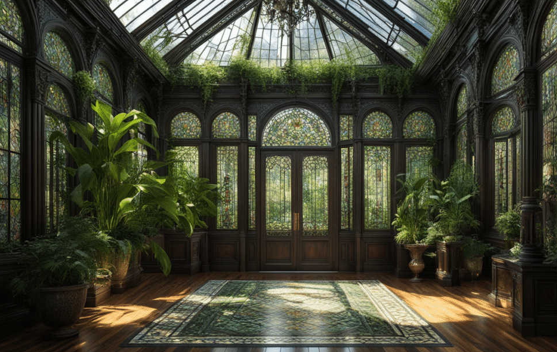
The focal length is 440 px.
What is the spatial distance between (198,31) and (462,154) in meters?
5.60

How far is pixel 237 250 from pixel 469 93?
5.28 meters

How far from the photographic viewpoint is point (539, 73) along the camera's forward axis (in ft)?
17.4

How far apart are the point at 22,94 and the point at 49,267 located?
2111 millimetres

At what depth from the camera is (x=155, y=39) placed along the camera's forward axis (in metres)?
8.21

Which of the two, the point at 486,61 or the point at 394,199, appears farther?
the point at 394,199

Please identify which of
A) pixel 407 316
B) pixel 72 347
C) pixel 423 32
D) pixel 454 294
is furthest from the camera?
pixel 423 32

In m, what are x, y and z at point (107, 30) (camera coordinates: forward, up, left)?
(6.52, 2.14, 2.53)

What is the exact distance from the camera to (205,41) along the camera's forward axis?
920 cm

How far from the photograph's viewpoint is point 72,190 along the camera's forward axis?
19.7 feet

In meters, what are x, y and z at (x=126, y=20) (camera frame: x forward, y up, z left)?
(7.16, 2.52, 2.46)

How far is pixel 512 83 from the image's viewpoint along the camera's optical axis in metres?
6.12

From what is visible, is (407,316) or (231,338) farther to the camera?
(407,316)

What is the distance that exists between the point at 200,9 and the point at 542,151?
620 centimetres

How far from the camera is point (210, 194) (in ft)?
29.1

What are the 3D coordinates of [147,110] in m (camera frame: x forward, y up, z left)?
(9.04, 1.35, 2.69)

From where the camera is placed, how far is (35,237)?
489 cm

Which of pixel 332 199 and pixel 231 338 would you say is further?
pixel 332 199

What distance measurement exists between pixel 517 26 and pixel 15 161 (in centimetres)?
625

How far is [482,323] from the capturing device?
15.5 feet

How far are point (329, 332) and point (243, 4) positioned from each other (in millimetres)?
6714

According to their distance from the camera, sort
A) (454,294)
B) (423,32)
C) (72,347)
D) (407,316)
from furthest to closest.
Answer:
(423,32) > (454,294) > (407,316) > (72,347)

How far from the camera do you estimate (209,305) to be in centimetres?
569
